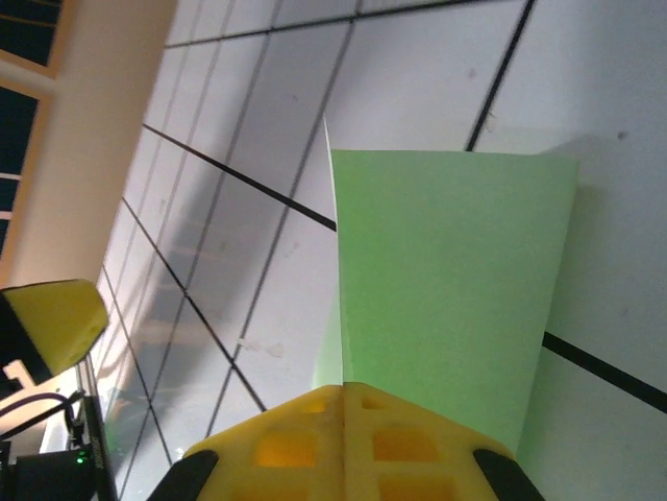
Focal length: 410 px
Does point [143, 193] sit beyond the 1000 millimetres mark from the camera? no
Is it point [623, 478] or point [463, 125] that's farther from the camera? point [463, 125]
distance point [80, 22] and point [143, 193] roughly 257 millimetres
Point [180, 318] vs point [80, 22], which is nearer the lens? point [180, 318]
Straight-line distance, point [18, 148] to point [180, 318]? roughly 410 millimetres
